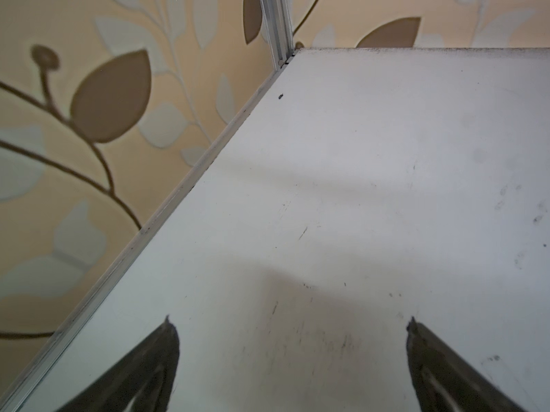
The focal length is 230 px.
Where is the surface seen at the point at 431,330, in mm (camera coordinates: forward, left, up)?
(143, -103, -76)

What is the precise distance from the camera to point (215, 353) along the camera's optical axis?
16.9cm

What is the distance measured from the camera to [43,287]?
24.4cm

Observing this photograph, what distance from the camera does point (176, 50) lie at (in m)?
0.302

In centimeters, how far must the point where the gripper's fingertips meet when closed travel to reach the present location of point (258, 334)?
8.5

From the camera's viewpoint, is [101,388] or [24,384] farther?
[24,384]

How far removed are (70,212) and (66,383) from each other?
143mm

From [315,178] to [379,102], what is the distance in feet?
0.472

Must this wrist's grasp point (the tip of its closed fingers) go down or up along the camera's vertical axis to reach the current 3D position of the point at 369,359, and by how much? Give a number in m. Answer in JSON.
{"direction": "down", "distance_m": 0.041}

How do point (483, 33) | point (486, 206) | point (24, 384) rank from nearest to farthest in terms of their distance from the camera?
point (486, 206)
point (24, 384)
point (483, 33)

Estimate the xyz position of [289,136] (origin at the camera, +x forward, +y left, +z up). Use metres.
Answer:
(0.288, -0.019, 0.082)

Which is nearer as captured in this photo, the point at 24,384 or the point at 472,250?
the point at 472,250

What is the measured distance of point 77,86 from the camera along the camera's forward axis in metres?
0.230

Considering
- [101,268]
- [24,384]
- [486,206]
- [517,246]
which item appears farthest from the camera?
[101,268]

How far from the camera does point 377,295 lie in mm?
162

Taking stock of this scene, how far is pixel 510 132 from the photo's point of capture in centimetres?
21.3

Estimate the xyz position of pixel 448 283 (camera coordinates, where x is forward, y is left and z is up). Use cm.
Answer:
(15.5, -12.4, -5.2)

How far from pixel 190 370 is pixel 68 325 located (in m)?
0.186

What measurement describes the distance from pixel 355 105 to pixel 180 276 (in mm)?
276

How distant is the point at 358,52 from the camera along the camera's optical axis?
14.66 inches

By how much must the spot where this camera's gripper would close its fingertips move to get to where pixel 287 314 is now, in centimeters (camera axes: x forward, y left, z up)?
(7.7, -0.3, -2.5)

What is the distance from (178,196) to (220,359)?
0.627ft

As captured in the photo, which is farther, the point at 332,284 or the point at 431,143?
the point at 431,143

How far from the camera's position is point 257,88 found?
0.456 metres

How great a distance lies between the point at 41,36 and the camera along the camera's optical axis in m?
0.204

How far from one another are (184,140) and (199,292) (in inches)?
8.73

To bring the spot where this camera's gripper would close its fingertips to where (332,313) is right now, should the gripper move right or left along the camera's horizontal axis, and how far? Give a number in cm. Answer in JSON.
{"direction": "right", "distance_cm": 3.5}
